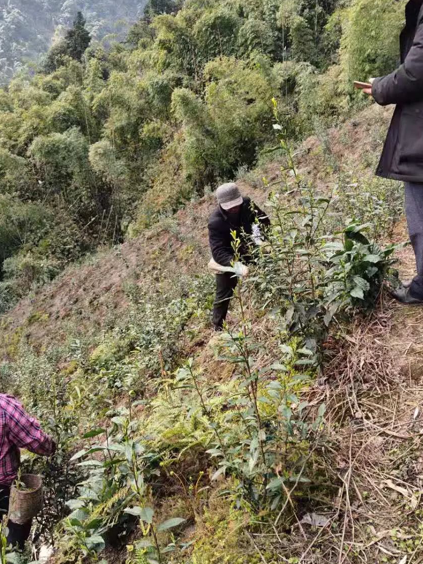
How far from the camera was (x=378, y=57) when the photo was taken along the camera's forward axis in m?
8.75

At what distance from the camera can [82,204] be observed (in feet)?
49.5

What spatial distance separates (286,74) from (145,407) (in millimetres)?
11167

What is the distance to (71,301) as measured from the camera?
907cm

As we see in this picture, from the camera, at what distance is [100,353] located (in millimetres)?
4832

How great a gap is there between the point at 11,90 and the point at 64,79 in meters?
2.64

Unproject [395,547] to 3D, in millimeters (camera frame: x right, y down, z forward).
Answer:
(529, 763, 1273)

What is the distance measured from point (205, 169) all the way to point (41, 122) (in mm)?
8494

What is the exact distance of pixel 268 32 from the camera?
13.9 m

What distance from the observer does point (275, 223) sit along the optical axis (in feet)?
7.34

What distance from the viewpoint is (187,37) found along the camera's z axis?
15564 millimetres

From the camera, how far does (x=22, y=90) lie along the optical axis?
1879 cm

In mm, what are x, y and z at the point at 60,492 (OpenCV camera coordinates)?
(-746, 1031, 2118)

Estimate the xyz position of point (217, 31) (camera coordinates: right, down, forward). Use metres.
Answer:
(0.22, -9.27, 14.91)

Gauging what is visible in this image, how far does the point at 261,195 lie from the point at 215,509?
705cm

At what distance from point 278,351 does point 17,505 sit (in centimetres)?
139

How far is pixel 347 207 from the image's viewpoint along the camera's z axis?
2863 millimetres

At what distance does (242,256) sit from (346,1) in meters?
14.9

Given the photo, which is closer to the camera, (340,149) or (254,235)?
(254,235)

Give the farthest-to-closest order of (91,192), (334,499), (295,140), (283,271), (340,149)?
(91,192) > (295,140) > (340,149) > (283,271) > (334,499)

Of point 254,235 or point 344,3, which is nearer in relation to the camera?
point 254,235

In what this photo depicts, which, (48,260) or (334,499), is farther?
(48,260)

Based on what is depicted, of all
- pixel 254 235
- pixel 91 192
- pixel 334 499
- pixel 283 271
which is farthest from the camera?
pixel 91 192
